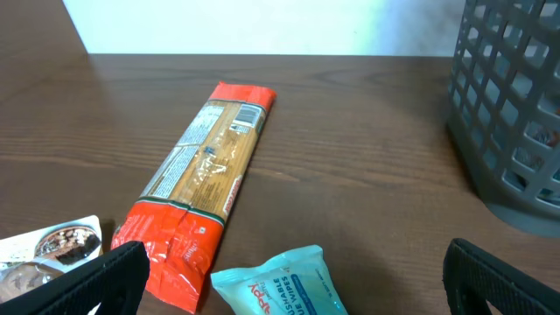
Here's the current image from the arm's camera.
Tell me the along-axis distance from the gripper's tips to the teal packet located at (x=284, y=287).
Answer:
2.2 inches
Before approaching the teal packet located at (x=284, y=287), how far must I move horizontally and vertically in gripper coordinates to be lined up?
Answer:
right 0.1 inches / down 3.2 inches
